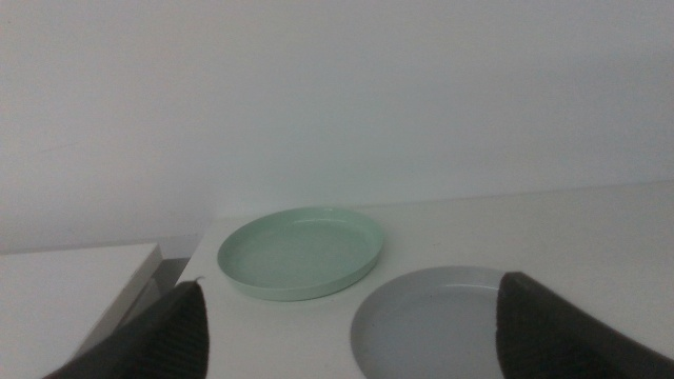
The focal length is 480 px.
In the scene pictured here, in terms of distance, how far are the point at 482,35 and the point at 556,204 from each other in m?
0.23

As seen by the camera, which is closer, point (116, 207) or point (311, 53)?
point (311, 53)

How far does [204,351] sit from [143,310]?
0.48 metres

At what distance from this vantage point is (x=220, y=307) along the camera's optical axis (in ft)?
1.56

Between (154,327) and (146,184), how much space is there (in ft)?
2.03

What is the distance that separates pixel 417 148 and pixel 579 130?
0.21 meters

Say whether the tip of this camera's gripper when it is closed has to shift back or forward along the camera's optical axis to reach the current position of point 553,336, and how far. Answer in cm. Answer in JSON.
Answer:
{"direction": "back", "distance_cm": 2.8}

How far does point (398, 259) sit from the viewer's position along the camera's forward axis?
523 millimetres

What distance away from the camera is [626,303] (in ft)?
1.35

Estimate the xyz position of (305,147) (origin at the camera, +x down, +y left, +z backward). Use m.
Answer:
(-0.059, 0.048, -0.633)

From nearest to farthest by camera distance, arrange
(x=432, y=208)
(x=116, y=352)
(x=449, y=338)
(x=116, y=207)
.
(x=116, y=352) → (x=449, y=338) → (x=432, y=208) → (x=116, y=207)

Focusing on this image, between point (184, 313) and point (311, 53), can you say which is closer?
point (184, 313)

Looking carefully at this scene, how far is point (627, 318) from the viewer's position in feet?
1.30

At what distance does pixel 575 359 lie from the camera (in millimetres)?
84

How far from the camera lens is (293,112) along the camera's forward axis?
0.61 metres

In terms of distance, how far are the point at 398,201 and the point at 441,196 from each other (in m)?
0.06

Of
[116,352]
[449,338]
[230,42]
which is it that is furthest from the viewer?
[230,42]

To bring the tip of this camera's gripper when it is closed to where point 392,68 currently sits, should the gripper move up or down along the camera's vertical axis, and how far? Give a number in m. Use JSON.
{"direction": "up", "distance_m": 0.181}

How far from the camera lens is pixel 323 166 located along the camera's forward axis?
64.4cm

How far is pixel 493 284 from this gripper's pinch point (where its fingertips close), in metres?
0.37

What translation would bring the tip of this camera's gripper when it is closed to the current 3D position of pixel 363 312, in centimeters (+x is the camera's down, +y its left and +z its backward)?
(7.9, -1.6, -30.9)

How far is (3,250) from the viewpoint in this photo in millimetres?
714

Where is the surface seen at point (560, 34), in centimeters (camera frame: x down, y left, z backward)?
(-18.7, -25.8, -56.7)

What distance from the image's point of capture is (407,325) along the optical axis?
41.9cm

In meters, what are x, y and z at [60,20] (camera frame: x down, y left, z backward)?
(-0.208, 0.340, -0.578)

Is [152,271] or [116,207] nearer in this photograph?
[152,271]

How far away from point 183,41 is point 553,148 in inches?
19.16
